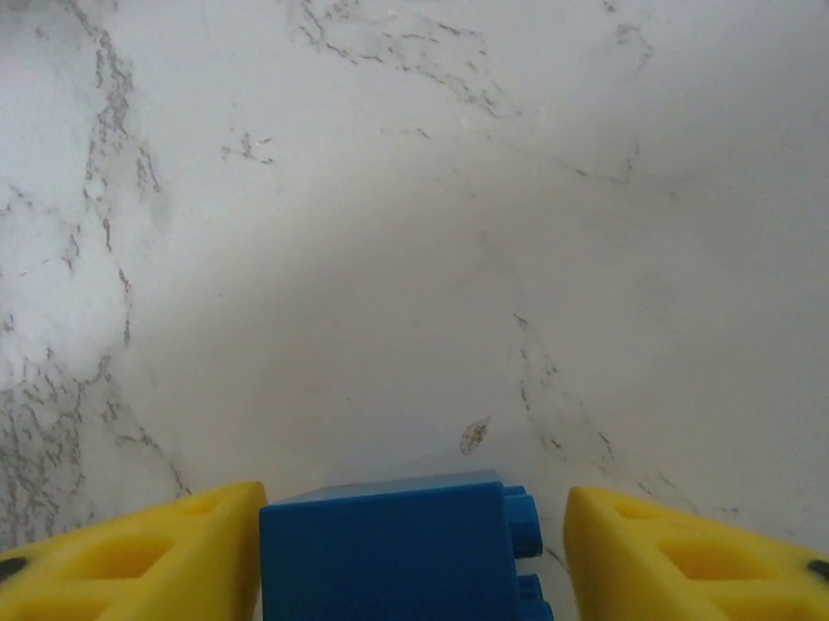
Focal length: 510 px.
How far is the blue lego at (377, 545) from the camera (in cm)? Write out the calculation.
Actual span ≈ 4.5 cm
Endpoints: (262, 545), (542, 545)
Apparent span = 542 − 262 = 280 px
Distance = focal length × actual span ÷ apparent span = 510 × 4.5 ÷ 280 = 8.2 cm
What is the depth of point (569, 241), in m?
0.115
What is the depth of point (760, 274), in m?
0.108
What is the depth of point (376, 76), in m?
0.132
